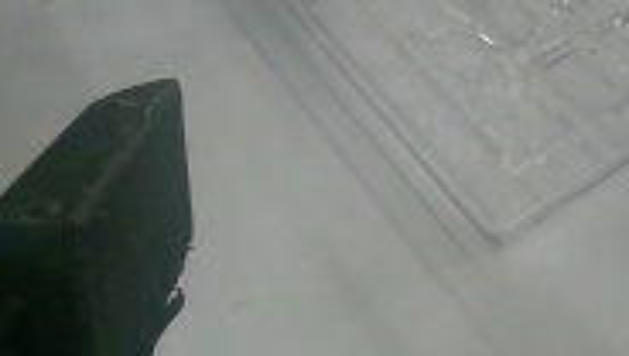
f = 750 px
Comparing how far the spot at <8, 275> and the spot at <483, 203> are from the camera, the nearer is the spot at <8, 275>.
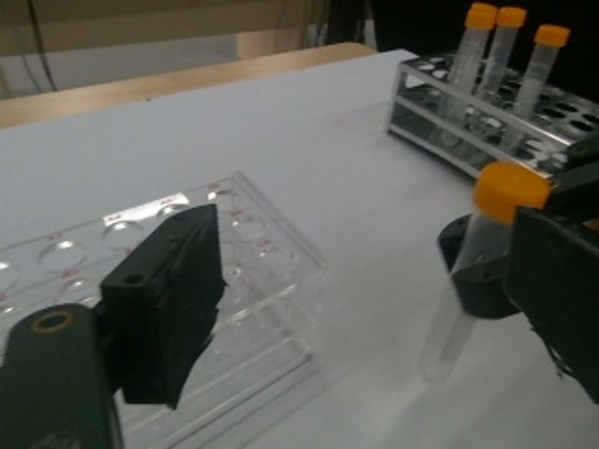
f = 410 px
Comparing how far the spot at <330, 277> and the spot at <253, 86> are from the camera, the nearer is the spot at <330, 277>.
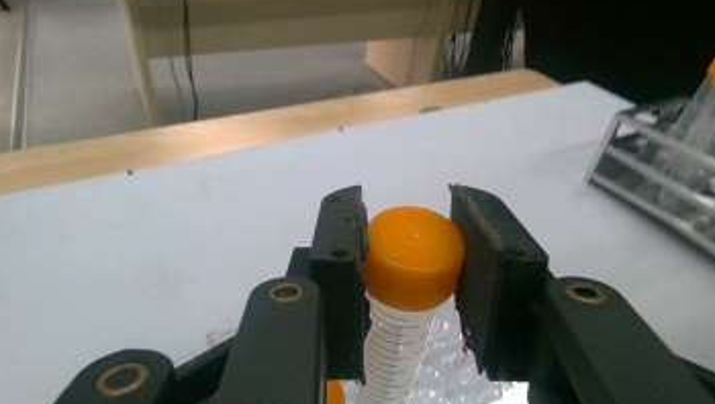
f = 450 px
Comparing how far the spot at <248, 266> and the spot at <638, 19> are from the camera, the nearer is the spot at <248, 266>.
